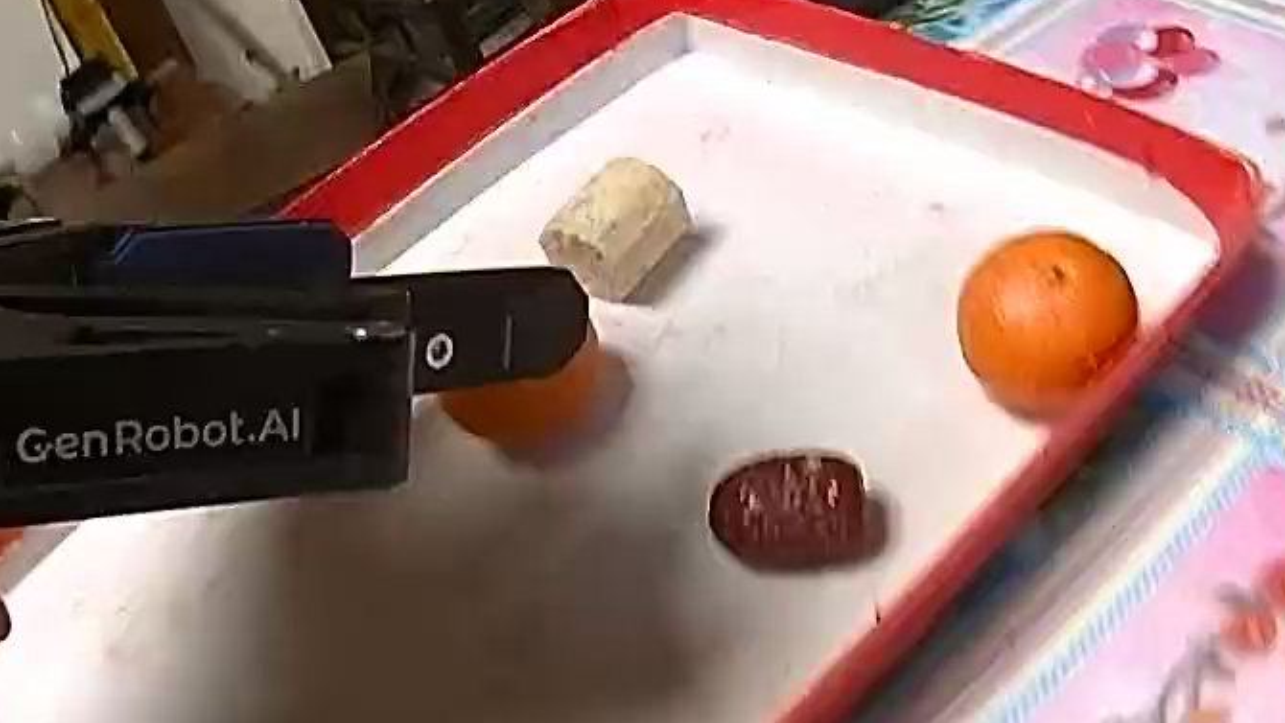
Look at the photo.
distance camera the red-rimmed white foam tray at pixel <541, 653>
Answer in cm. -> ~22.3 centimeters.
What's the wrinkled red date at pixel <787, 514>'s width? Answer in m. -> ~0.029 meters.
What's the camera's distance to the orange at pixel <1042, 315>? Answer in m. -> ~0.219 meters.
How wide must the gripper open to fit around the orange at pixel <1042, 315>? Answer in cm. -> ~3.6 centimeters.
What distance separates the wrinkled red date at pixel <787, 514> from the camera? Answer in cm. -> ~21.6 centimeters.
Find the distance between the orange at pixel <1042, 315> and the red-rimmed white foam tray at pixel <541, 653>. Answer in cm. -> ~11.6 centimeters.
